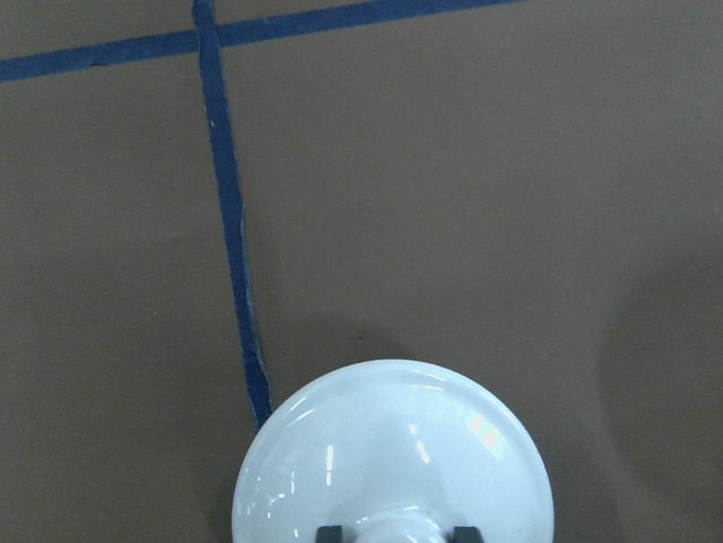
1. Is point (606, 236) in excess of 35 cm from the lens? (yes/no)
no
